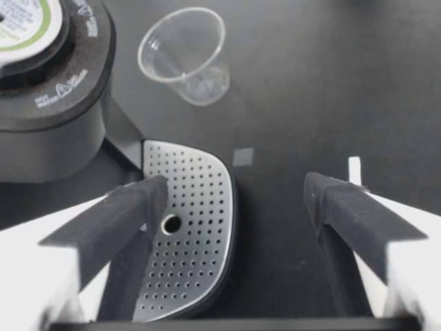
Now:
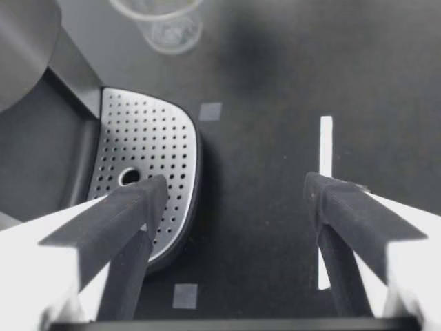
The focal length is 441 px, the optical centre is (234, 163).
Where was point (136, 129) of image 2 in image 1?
[175, 178]
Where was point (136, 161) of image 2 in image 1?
[176, 208]
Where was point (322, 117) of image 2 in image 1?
[350, 158]
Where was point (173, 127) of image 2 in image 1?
[210, 175]
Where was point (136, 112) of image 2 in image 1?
[174, 161]
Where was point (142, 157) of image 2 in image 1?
[183, 204]
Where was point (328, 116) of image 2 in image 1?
[355, 157]
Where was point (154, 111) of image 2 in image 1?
[191, 160]
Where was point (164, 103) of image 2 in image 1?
[199, 151]
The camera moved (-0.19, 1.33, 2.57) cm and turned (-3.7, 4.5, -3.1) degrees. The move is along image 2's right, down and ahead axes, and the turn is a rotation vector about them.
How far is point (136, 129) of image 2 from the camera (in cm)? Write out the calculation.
Match in image 1: (175, 178)
Lens distortion: small
Corrected for the turn = (175, 178) rotated by (3.7, -4.5, 3.1) degrees = (139, 145)
Shift in y = 145 - 129 = 16 px
Pixels from centre = 145 - 163 = -18 px
Depth = (focal length · move down - pixels from centre · move ahead) / shift = (441 · 1.33 - (-18) · 2.57) / 16 = (586.53 - (-46.26)) / 16 = 632.79 / 16 = 39.5 cm
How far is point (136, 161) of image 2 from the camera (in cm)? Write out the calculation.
Match in image 1: (176, 208)
Lens distortion: small
Corrected for the turn = (176, 208) rotated by (3.7, -4.5, 3.1) degrees = (139, 176)
Shift in y = 176 - 161 = 15 px
Pixels from centre = 176 - 163 = 13 px
Depth = (focal length · move down - pixels from centre · move ahead) / shift = (441 · 1.33 - 13 · 2.57) / 15 = (586.53 - 33.41) / 15 = 553.12 / 15 = 36.9 cm
